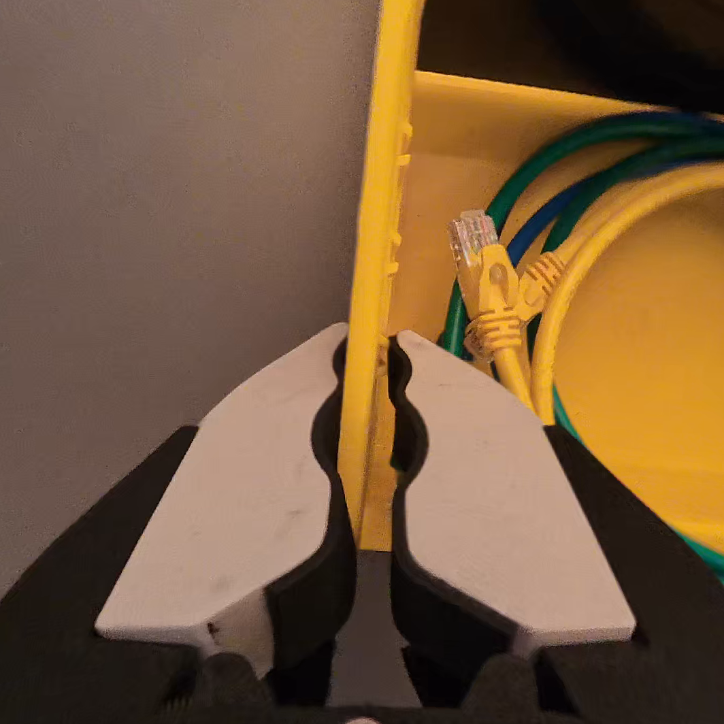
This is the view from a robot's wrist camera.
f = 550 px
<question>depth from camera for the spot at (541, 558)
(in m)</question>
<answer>0.071</answer>
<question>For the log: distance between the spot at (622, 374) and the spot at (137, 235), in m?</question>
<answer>0.180</answer>
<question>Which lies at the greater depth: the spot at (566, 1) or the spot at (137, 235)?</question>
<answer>spot at (137, 235)</answer>
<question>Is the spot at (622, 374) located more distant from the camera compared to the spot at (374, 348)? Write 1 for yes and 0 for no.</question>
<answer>1</answer>
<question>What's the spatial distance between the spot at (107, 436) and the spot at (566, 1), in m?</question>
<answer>0.192</answer>
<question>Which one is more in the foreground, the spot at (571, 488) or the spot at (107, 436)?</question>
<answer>spot at (571, 488)</answer>
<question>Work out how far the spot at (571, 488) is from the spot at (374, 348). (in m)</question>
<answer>0.045</answer>
